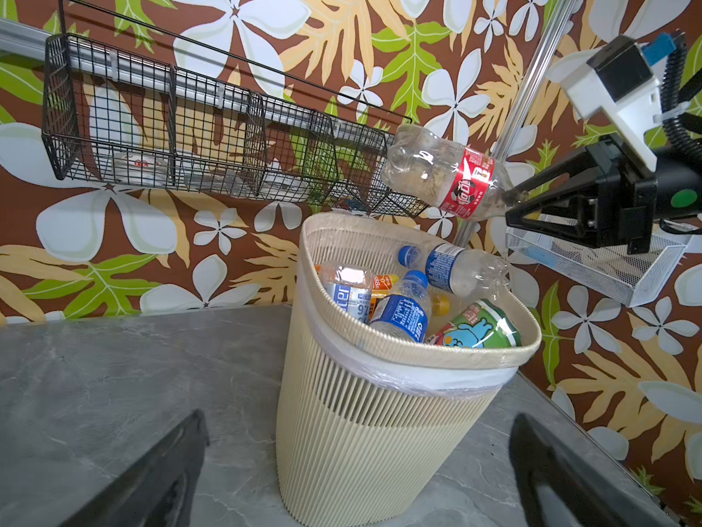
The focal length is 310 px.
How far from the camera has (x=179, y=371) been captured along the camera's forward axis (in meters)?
0.504

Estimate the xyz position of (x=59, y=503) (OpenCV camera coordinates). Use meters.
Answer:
(-0.308, 0.238, 0.335)

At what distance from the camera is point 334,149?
62.8 cm

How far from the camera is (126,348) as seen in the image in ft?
1.678

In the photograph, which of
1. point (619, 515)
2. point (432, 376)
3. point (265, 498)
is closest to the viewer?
point (619, 515)

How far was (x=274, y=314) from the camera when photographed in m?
0.692

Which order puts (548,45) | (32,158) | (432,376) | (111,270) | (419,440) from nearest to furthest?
(432,376), (419,440), (32,158), (111,270), (548,45)

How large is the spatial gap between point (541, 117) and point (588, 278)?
16.96 inches

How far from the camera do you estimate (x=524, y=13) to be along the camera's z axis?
0.698m

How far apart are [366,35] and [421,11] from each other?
12.8 centimetres

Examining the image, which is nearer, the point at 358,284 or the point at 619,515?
the point at 619,515

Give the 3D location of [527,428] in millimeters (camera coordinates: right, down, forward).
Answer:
(49, 43, 86)

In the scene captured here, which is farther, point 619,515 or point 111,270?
point 111,270

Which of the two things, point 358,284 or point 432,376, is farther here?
point 358,284

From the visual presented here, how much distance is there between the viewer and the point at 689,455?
0.568m

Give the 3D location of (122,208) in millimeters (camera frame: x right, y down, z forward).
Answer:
(-376, -85, 513)

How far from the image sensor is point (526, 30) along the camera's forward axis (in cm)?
72.3

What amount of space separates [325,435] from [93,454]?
0.995 feet

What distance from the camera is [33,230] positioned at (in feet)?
1.548

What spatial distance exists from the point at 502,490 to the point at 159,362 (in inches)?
22.90

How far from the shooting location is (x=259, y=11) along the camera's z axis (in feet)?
1.530

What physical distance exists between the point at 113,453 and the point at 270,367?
234 millimetres

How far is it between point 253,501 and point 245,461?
49 millimetres
